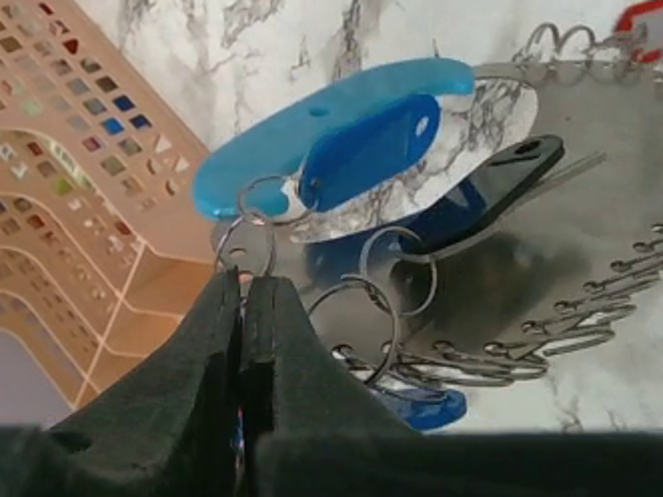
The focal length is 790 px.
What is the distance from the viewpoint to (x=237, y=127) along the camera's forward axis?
538 millimetres

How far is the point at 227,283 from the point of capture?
0.450 ft

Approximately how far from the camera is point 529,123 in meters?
0.391

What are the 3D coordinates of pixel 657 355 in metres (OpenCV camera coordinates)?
(0.164, 0.054, 0.411)

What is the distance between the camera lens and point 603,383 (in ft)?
1.449

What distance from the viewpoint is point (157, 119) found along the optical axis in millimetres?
569

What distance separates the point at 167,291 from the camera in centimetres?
58.5

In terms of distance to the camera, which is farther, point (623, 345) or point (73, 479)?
point (623, 345)

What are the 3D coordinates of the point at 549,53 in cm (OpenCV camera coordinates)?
(10.1, -9.0, 36.5)

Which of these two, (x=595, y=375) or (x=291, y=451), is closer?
(x=291, y=451)

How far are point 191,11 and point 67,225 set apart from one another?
191 millimetres

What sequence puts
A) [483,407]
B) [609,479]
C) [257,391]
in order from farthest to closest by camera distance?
[483,407]
[257,391]
[609,479]

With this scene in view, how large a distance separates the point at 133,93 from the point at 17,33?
0.096 m

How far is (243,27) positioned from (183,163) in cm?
11.8

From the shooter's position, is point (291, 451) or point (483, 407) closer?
point (291, 451)

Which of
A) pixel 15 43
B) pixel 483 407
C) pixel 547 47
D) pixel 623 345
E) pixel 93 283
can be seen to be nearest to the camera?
pixel 547 47

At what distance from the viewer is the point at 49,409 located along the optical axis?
77.9cm

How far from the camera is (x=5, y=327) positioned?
0.763 metres

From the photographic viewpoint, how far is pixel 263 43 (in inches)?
18.96

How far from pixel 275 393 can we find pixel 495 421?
0.447m

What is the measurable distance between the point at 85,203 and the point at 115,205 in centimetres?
9.4

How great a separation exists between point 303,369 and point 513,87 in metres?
0.318

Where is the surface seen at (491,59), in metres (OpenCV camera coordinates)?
(0.078, -0.093, 0.386)
